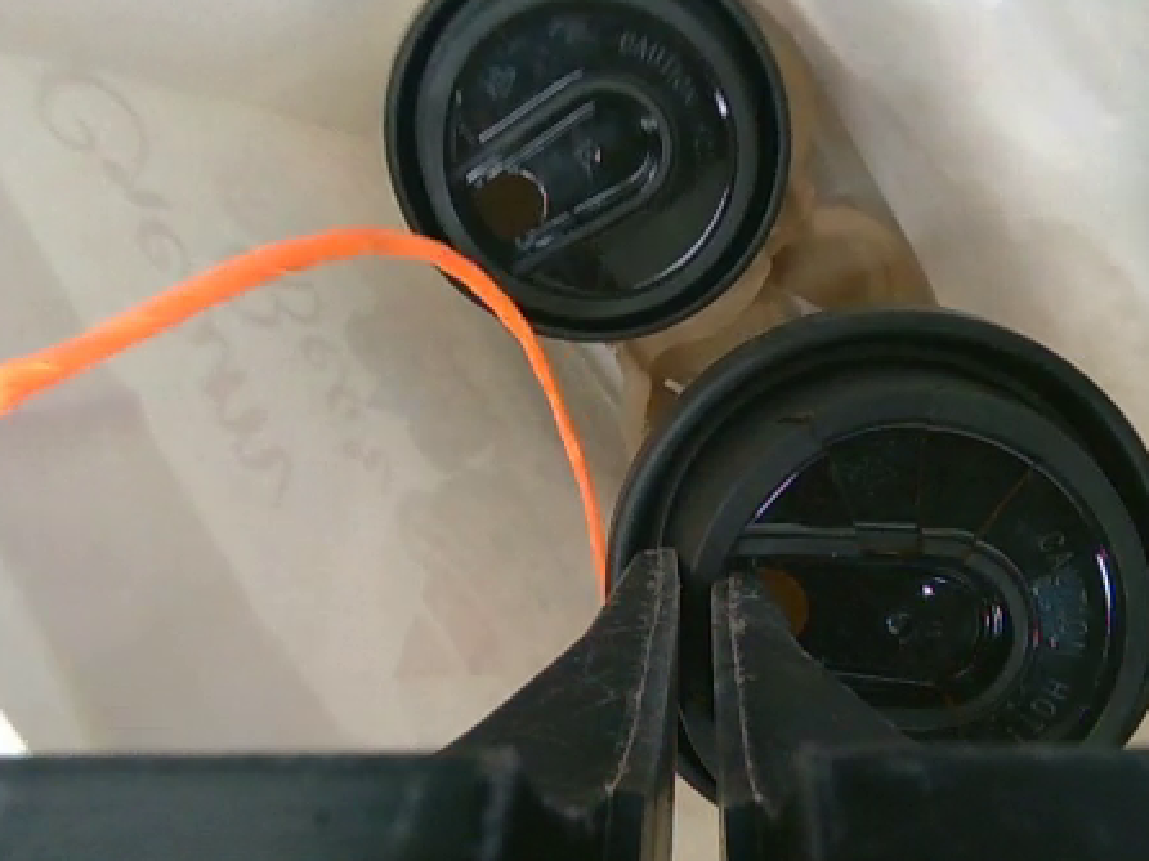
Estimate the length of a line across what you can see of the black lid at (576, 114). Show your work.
True size ~ 8.3 cm
Edges: (433, 0), (752, 253)
Apparent size = sqrt((752 - 433)**2 + (253 - 0)**2) = 407 px
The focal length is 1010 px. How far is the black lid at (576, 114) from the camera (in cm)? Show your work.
Depth = focal length * true size / apparent size = 1010 * 8.3 / 407 = 20.6 cm
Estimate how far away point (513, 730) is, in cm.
8.2
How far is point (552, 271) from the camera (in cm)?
22.5
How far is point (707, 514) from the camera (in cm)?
13.8
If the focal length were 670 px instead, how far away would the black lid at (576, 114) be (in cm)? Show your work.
Depth = focal length * true size / apparent size = 670 * 8.3 / 407 = 13.7 cm
